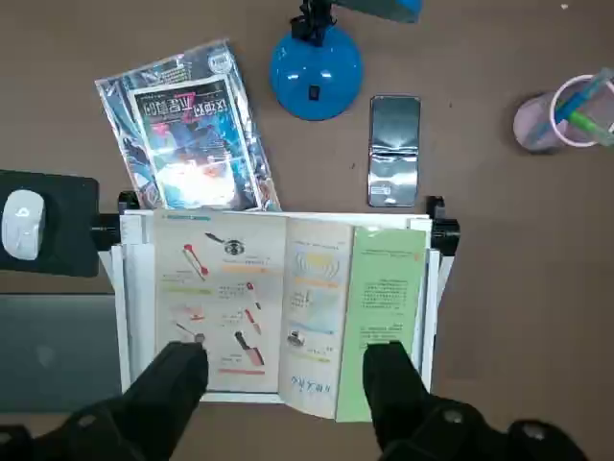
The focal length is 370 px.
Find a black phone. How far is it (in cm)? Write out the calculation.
Pixel: (395, 114)
Edge pixels: (392, 206), (395, 95)
Size in the image = sqrt((395 - 392)^2 + (206 - 95)^2) = 111 px
Real size ≈ 16.8 cm
Depth = focal length * real size / size in the image = 370 * 16.8 / 111 = 56.0 cm
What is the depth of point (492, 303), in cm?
60.4
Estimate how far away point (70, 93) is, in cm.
56.5
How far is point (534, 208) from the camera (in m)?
0.582
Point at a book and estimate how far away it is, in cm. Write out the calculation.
Pixel: (284, 298)
Edge pixels: (155, 302), (414, 329)
Size in the image = sqrt((414 - 155)^2 + (329 - 302)^2) = 260 px
Real size ≈ 32.8 cm
Depth = focal length * real size / size in the image = 370 * 32.8 / 260 = 46.7 cm
